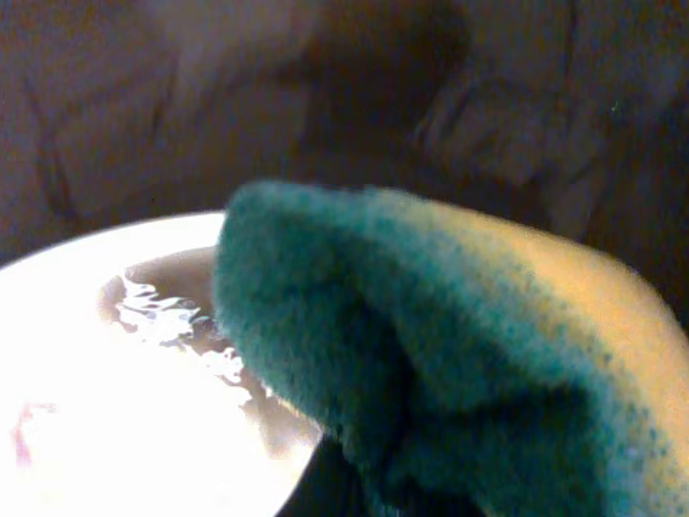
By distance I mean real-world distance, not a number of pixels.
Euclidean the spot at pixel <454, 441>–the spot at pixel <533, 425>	0.5 in
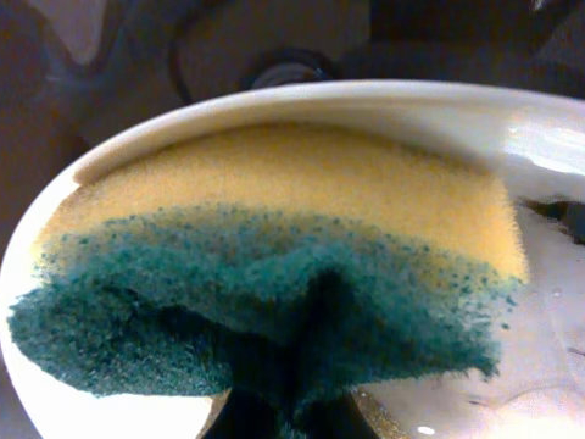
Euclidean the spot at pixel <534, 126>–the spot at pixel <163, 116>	2.6 in
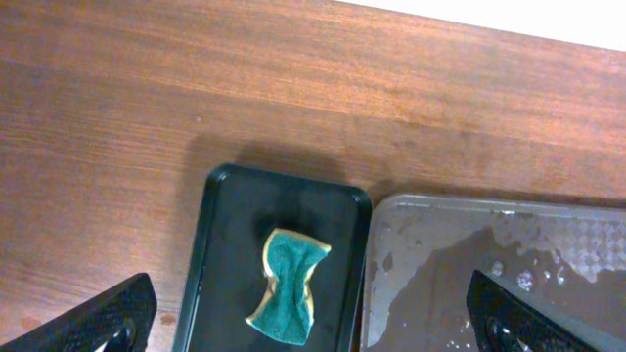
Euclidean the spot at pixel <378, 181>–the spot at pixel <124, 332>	13.7 in
